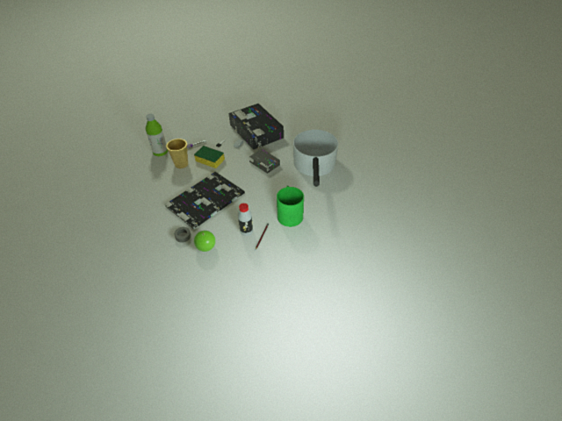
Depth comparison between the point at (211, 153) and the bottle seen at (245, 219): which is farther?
the point at (211, 153)

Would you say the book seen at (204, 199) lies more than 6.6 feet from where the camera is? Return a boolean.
false

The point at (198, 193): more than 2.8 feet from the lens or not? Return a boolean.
true

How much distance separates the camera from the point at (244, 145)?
about 5.4 feet

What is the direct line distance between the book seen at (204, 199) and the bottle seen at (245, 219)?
about 0.8 feet

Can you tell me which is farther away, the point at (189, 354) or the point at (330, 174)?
the point at (330, 174)

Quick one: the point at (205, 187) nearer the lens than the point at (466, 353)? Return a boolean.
false

